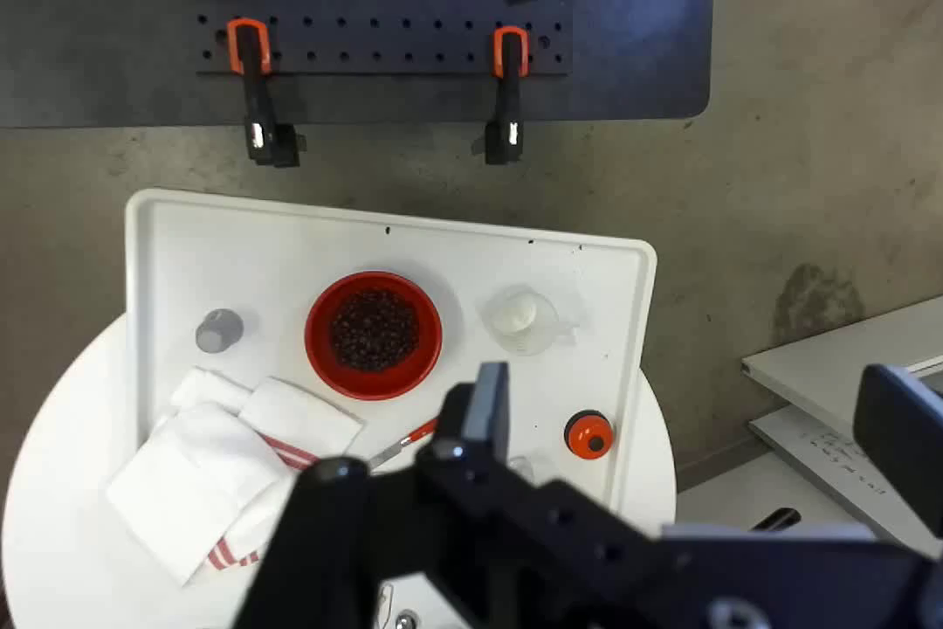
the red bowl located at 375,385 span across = 16.7 centimetres.
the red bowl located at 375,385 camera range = 83.2 centimetres.
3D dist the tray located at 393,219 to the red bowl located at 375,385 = 21.6 centimetres.
